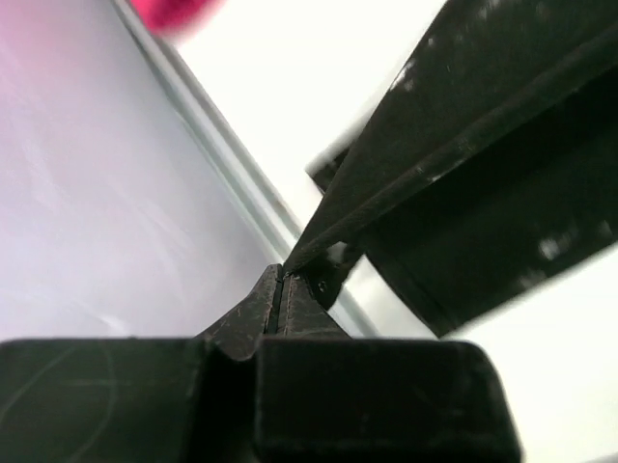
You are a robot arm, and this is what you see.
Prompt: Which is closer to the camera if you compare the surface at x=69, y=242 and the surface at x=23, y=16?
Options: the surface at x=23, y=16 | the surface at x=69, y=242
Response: the surface at x=69, y=242

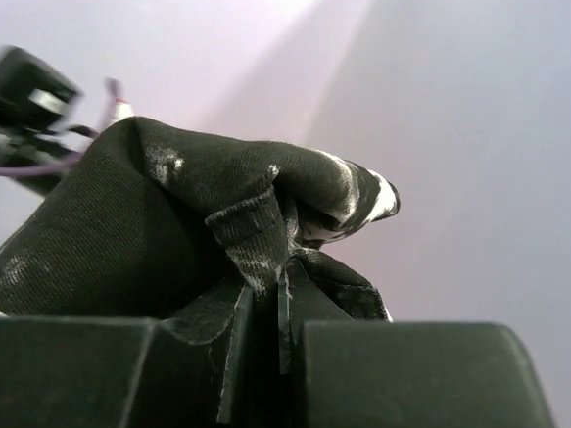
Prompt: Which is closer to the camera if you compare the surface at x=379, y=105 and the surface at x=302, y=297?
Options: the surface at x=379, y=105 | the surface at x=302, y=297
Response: the surface at x=302, y=297

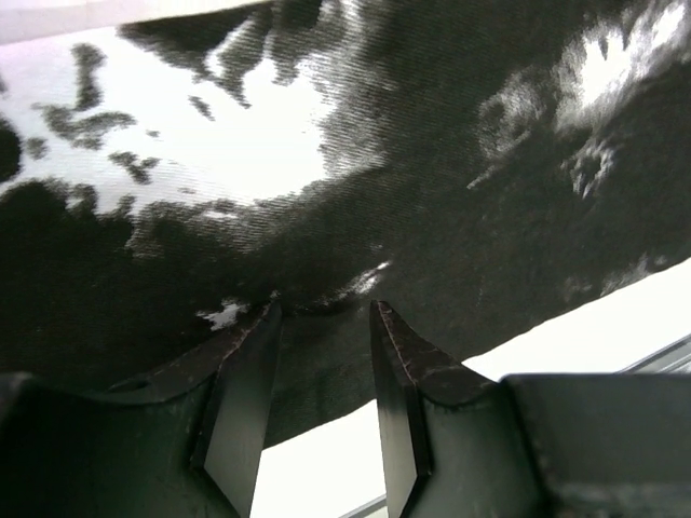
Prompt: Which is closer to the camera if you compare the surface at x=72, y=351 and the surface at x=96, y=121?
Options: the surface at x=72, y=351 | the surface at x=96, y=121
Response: the surface at x=96, y=121

